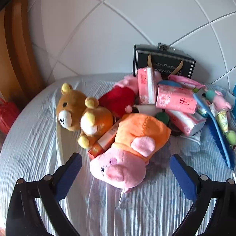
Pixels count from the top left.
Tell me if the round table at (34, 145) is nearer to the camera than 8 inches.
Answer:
nope
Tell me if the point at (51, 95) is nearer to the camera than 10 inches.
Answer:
nope
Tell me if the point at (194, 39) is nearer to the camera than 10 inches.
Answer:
nope
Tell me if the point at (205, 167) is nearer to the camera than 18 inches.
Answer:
yep
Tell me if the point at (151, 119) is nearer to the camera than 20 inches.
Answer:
yep
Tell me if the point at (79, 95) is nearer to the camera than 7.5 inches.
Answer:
nope
